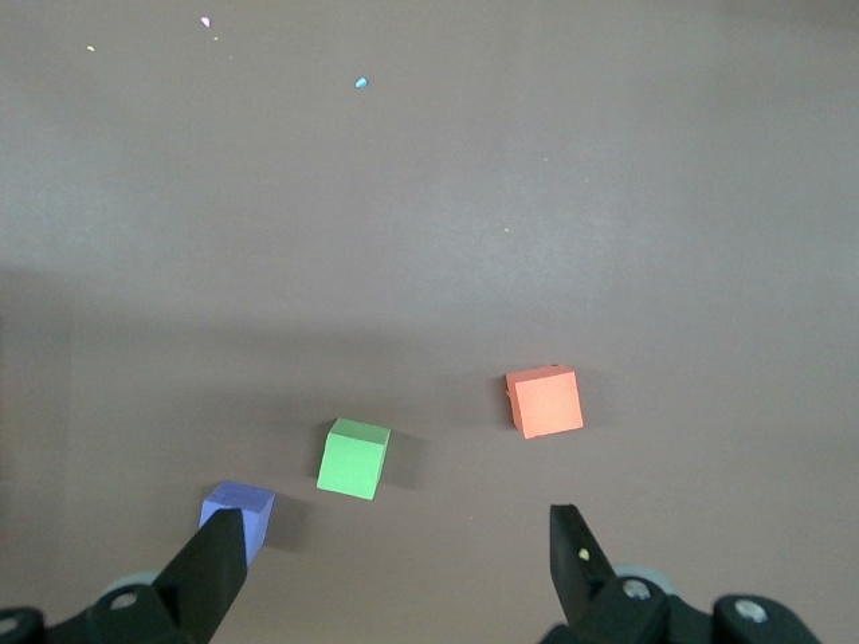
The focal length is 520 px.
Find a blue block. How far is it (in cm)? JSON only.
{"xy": [255, 502], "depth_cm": 55.3}
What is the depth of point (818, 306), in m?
0.574
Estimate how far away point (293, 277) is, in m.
0.568
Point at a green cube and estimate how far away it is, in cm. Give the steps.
Location: (356, 446)
Endpoints: (345, 493), (361, 423)
Apparent span = sqrt((361 - 345)^2 + (493 - 423)^2) = 72 px
Actual span: about 7.3 cm
Depth = focal length * actual span / apparent span = 520 * 7.3 / 72 = 52.7 cm
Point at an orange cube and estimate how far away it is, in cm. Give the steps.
Location: (544, 395)
Endpoints: (511, 407), (577, 394)
Apparent span = sqrt((577 - 511)^2 + (407 - 394)^2) = 67 px
Actual span: about 6.7 cm
Depth = focal length * actual span / apparent span = 520 * 6.7 / 67 = 52.0 cm
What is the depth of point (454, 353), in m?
0.577
